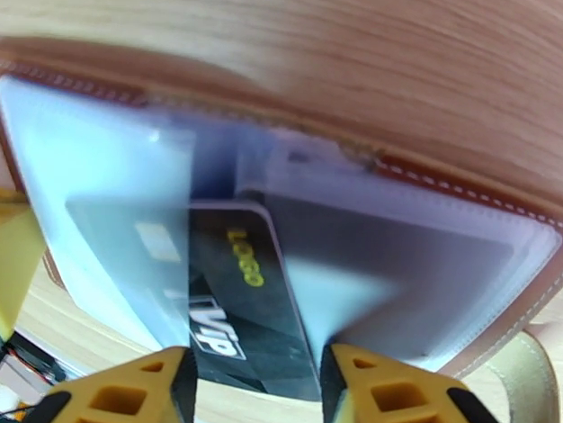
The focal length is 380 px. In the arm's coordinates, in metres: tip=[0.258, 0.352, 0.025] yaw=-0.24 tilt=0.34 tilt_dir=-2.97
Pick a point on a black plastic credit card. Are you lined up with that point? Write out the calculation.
Black plastic credit card: at (241, 314)
Going straight down, the gripper lands at: (267, 345)
Error right in the picture: about -0.007 m
Error up in the picture: about 0.013 m
Picture right, in the arm's axes = (cos(yaw), sin(yaw)) = (cos(-0.24), sin(-0.24)) = (0.971, -0.238)
Picture up, in the arm's axes = (-sin(yaw), cos(yaw)) = (0.238, 0.971)
Move = error right * picture right + error up * picture up = -0.007 * (0.971, -0.238) + 0.013 * (0.238, 0.971) = (-0.004, 0.014) m
Goal = tip + move = (0.258, 0.352) + (-0.004, 0.014) = (0.254, 0.366) m
Length of the move = sqrt((-0.004)^2 + 0.014^2) = 0.015 m
Lined up (within 0.02 m)? 0.015 < 0.02, so yes
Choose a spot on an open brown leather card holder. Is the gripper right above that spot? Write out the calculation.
Open brown leather card holder: at (467, 184)
Going straight down, the gripper lands at: (267, 345)
Error right in the picture: about 0.034 m
Error up in the picture: about 0.054 m
Picture right, in the arm's axes = (cos(yaw), sin(yaw)) = (cos(-0.24), sin(-0.24)) = (0.971, -0.238)
Picture up, in the arm's axes = (-sin(yaw), cos(yaw)) = (0.238, 0.971)
Move = error right * picture right + error up * picture up = 0.034 * (0.971, -0.238) + 0.054 * (0.238, 0.971) = (0.046, 0.044) m
Goal = tip + move = (0.258, 0.352) + (0.046, 0.044) = (0.304, 0.396) m
Length of the move = sqrt(0.046^2 + 0.044^2) = 0.064 m
Lined up (within 0.02 m)? 0.064 >= 0.02, so no
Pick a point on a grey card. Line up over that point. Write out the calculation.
Grey card: at (124, 241)
Going straight down, the gripper lands at: (267, 345)
Error right in the picture: about -0.038 m
Error up in the picture: about 0.027 m
Picture right, in the arm's axes = (cos(yaw), sin(yaw)) = (cos(-0.24), sin(-0.24)) = (0.971, -0.238)
Picture up, in the arm's axes = (-sin(yaw), cos(yaw)) = (0.238, 0.971)
Move = error right * picture right + error up * picture up = -0.038 * (0.971, -0.238) + 0.027 * (0.238, 0.971) = (-0.030, 0.035) m
Goal = tip + move = (0.258, 0.352) + (-0.030, 0.035) = (0.228, 0.387) m
Length of the move = sqrt((-0.030)^2 + 0.035^2) = 0.046 m
Lined up before the move (within 0.02 m)? 0.046 >= 0.02, so no
